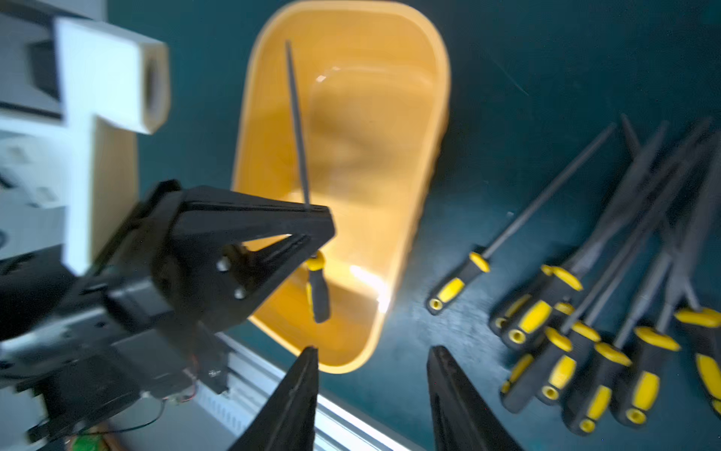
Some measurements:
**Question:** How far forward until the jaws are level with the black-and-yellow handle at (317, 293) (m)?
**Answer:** The black-and-yellow handle at (317, 293): 0.073 m.

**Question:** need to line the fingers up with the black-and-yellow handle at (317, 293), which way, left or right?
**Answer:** Hmm, left.

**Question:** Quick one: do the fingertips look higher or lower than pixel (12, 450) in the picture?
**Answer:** The fingertips are higher in the picture.

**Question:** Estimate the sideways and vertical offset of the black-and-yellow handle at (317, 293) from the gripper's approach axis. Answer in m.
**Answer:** Shift 0.031 m to the left and 0.030 m down.

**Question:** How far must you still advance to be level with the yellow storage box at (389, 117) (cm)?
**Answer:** I'd say 18.2 cm.

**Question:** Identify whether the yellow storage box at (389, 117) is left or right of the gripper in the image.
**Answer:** Right, I think.

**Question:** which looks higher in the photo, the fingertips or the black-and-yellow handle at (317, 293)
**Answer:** In the photo, the black-and-yellow handle at (317, 293) appears higher than the fingertips.

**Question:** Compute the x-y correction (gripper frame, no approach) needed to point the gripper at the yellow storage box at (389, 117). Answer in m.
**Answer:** The sideways and vertical offset from the gripper's axis to the yellow storage box at (389, 117) is 0.024 m to the right and 0.066 m up.

